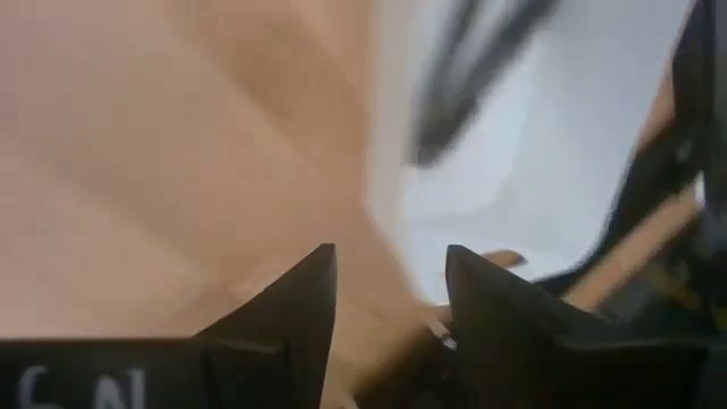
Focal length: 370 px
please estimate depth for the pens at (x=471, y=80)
0.237 m

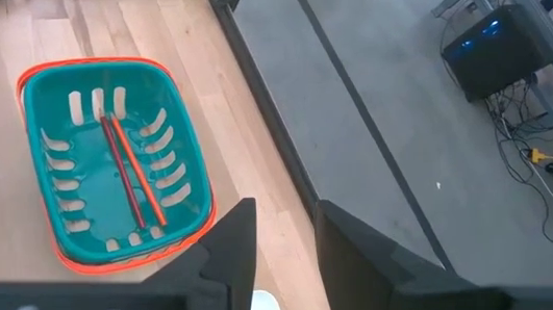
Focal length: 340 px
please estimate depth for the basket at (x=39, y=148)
0.305 m

